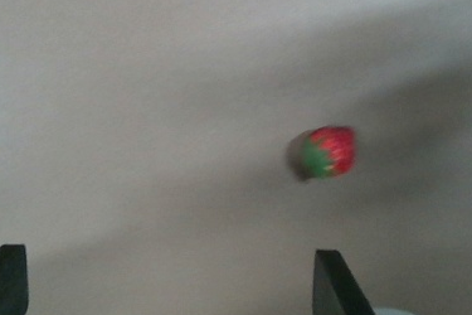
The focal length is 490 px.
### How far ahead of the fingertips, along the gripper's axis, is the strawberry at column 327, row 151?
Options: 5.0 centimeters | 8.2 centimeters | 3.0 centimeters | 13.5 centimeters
13.5 centimeters

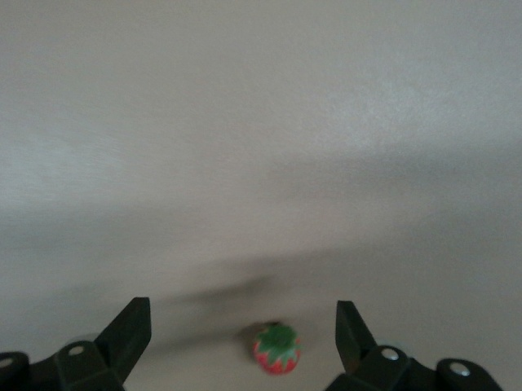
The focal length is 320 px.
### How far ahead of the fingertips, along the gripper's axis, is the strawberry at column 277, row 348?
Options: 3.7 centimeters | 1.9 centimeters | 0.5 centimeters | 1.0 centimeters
3.7 centimeters

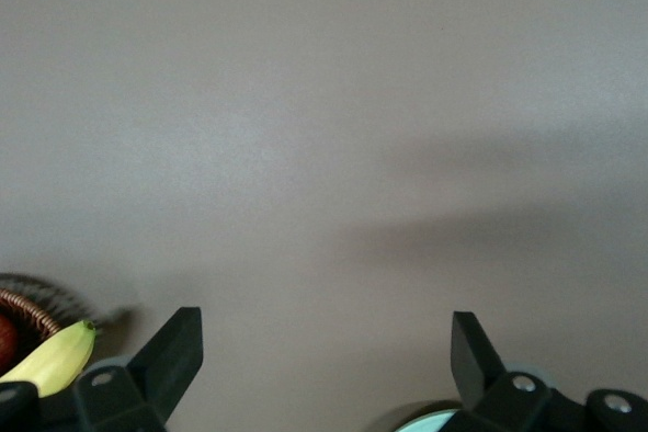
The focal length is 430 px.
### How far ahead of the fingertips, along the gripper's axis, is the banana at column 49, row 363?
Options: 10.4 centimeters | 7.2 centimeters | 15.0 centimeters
15.0 centimeters

